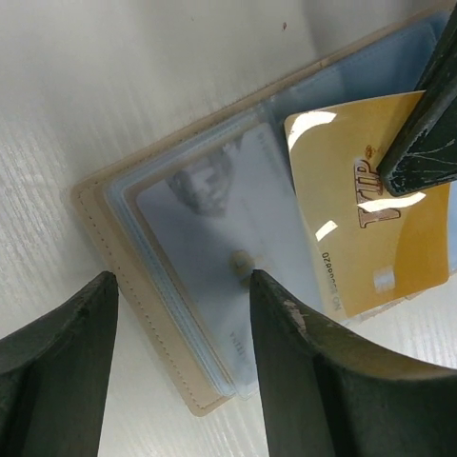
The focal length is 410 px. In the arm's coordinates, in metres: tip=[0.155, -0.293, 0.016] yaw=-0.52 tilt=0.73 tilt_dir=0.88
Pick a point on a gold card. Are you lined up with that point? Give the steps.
Gold card: at (379, 233)
Where the gripper would land if lowered vertically: (182, 281)
Error right in the picture ≈ 0.073 m
Error up in the picture ≈ 0.016 m
Picture right, in the arm's axes = (cos(yaw), sin(yaw)) = (cos(-0.52), sin(-0.52)) = (0.868, -0.497)
Picture up, in the arm's axes = (-sin(yaw), cos(yaw)) = (0.497, 0.868)
Move = error right × picture right + error up × picture up = 0.073 × (0.868, -0.497) + 0.016 × (0.497, 0.868) = (0.071, -0.022) m
Goal = tip + move = (0.155, -0.293) + (0.071, -0.022) = (0.226, -0.315) m
Distance to move = √(0.071² + (-0.022)²) = 0.074 m
Lined up (within 0.02 m)? 0.074 ≥ 0.02, so no
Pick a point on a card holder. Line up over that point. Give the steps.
Card holder: at (188, 209)
Where the gripper would land if lowered vertically: (182, 281)
Error right in the picture ≈ 0.003 m
Error up in the picture ≈ 0.026 m
Picture right, in the arm's axes = (cos(yaw), sin(yaw)) = (cos(-0.52), sin(-0.52)) = (0.868, -0.497)
Picture up, in the arm's axes = (-sin(yaw), cos(yaw)) = (0.497, 0.868)
Move = error right × picture right + error up × picture up = 0.003 × (0.868, -0.497) + 0.026 × (0.497, 0.868) = (0.016, 0.021) m
Goal = tip + move = (0.155, -0.293) + (0.016, 0.021) = (0.171, -0.272) m
Distance to move = √(0.016² + 0.021²) = 0.026 m
Lined up before the move (within 0.02 m)? 0.026 ≥ 0.02, so no
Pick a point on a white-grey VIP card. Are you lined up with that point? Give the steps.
White-grey VIP card: at (216, 207)
Where the gripper would land if lowered vertically: (182, 281)
Error right in the picture ≈ 0.012 m
Error up in the picture ≈ 0.027 m
Picture right, in the arm's axes = (cos(yaw), sin(yaw)) = (cos(-0.52), sin(-0.52)) = (0.868, -0.497)
Picture up, in the arm's axes = (-sin(yaw), cos(yaw)) = (0.497, 0.868)
Move = error right × picture right + error up × picture up = 0.012 × (0.868, -0.497) + 0.027 × (0.497, 0.868) = (0.024, 0.017) m
Goal = tip + move = (0.155, -0.293) + (0.024, 0.017) = (0.179, -0.276) m
Distance to move = √(0.024² + 0.017²) = 0.029 m
Lined up (within 0.02 m)? 0.029 ≥ 0.02, so no
